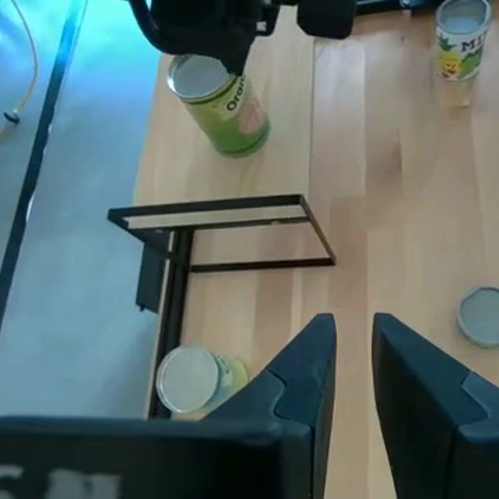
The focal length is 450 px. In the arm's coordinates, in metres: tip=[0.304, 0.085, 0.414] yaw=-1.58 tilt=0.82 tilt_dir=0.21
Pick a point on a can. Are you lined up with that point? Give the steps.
Can: at (216, 94)
Going straight down, the gripper lands at: (410, 438)
Gap right in the picture ≈ -0.133 m
Gap up in the picture ≈ 0.269 m
Picture right, in the arm's axes = (cos(yaw), sin(yaw)) = (cos(-1.58), sin(-1.58)) = (-0.009, -1.000)
Picture up, in the arm's axes = (-sin(yaw), cos(yaw)) = (1.000, -0.009)
Move = gap right × picture right + gap up × picture up = -0.133 × (-0.009, -1.000) + 0.269 × (1.000, -0.009) = (0.270, 0.131) m
Goal = tip + move = (0.304, 0.085) + (0.270, 0.131) = (0.574, 0.216) m
Distance to move = √(0.270² + 0.131²) = 0.300 m
Lined up (within 0.02 m)? 0.300 ≥ 0.02, so no
